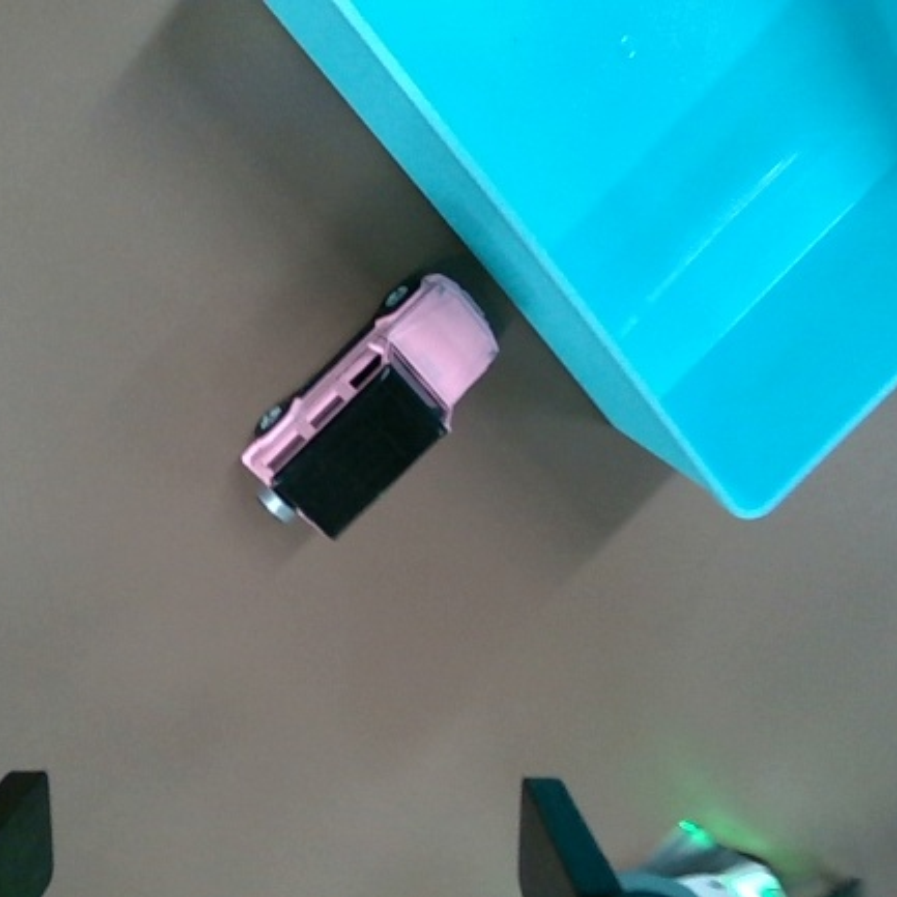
width check, the car vs 1.1 inches: is it wider
Reply YES or NO. -> YES.
please estimate depth for the car
I need it in inches. -> ~13.4 inches.
What's the distance from my viewpoint to the turquoise bin? I need it in inches. -> ~15.7 inches.
Tell me the actual length of the car. I need it in inches. -> ~5.1 inches.
